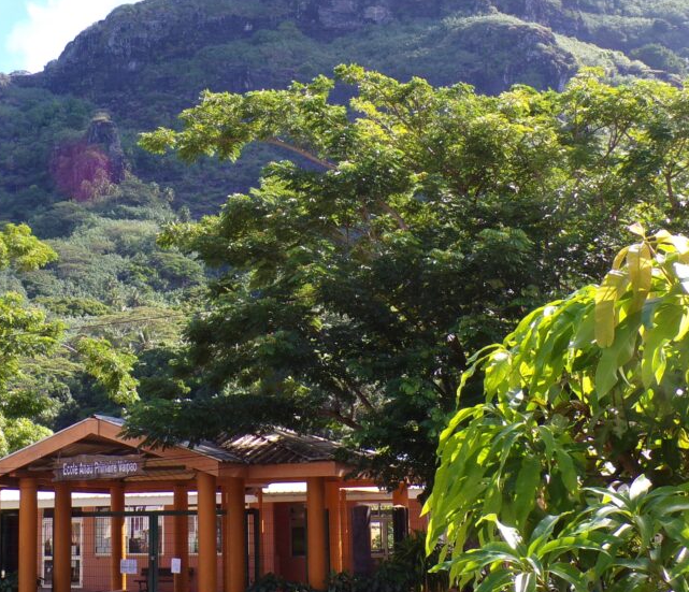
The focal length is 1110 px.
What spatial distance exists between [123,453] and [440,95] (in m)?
8.84

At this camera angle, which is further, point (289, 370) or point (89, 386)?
point (89, 386)

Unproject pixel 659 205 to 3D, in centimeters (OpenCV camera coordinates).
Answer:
(537, -154, 1902)

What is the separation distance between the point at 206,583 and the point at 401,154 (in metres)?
7.99

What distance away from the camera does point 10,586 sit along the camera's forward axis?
2244cm

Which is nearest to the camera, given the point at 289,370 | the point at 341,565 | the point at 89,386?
the point at 289,370

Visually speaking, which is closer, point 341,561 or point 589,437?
point 589,437

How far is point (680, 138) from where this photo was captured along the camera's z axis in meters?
18.1

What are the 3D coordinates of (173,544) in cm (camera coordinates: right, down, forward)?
(-388, 562, 2562)

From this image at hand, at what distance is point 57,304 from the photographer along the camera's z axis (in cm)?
7302

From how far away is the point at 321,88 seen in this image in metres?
20.4

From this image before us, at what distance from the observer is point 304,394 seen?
19.3 meters

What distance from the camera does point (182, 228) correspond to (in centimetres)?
2176

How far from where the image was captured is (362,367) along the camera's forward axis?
1703 centimetres

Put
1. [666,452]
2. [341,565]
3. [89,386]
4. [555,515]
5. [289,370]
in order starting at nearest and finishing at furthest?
[555,515], [666,452], [289,370], [341,565], [89,386]

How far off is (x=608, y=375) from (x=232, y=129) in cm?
1859

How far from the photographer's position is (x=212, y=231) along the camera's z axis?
21.0 meters

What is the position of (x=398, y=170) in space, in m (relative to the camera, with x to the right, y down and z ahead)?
(0.90, -2.10, 18.50)

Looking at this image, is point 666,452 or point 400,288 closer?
point 666,452

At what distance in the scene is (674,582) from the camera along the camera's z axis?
256 cm

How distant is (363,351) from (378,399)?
5.13 meters

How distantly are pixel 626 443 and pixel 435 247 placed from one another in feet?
46.5

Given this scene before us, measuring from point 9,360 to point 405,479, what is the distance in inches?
432
